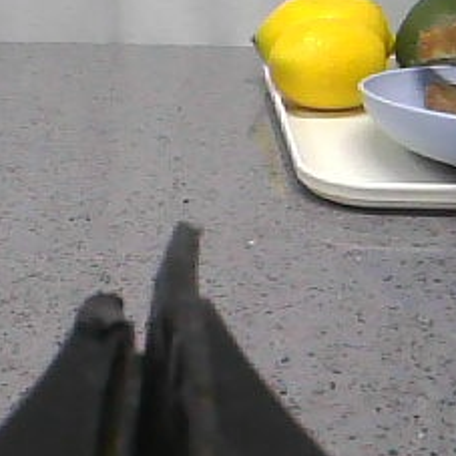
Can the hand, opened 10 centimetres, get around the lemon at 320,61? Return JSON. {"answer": true}
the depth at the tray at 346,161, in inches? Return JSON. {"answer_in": 20.3}
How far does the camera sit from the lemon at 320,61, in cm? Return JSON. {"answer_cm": 57.7}
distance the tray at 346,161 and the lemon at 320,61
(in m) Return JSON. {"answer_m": 0.085}
